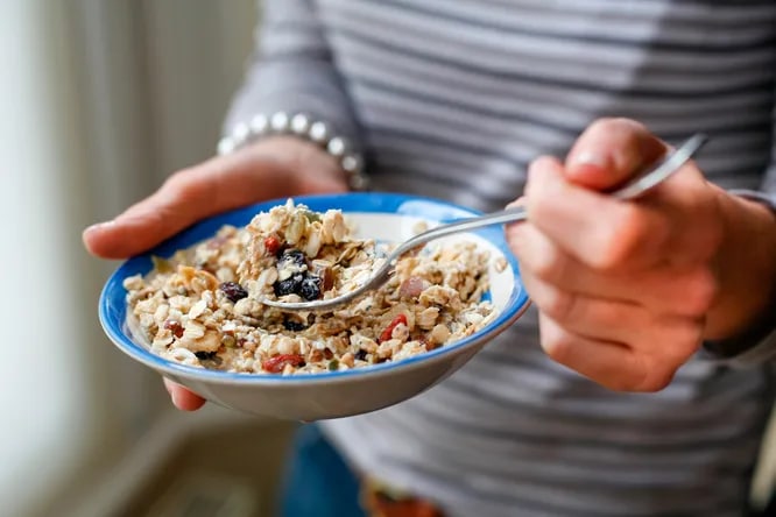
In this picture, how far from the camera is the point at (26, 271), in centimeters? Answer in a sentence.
From the viewpoint of this photo, the point at (26, 271) is 79.5 cm away.

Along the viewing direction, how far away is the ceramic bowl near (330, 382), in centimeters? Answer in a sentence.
The ceramic bowl near (330, 382) is at a depth of 46.5 cm.

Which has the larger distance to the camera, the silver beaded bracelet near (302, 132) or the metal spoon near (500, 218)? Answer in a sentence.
Measured from the camera, the farther of the silver beaded bracelet near (302, 132) and the metal spoon near (500, 218) is the silver beaded bracelet.

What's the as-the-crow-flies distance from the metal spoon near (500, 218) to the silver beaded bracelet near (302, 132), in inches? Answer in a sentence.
The real-world distance between the metal spoon near (500, 218) and the silver beaded bracelet near (302, 132) is approximately 9.5 in.

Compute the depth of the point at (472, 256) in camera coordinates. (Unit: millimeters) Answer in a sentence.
The point at (472, 256) appears at a camera distance of 574 mm.

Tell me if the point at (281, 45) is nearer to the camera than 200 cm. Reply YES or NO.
YES

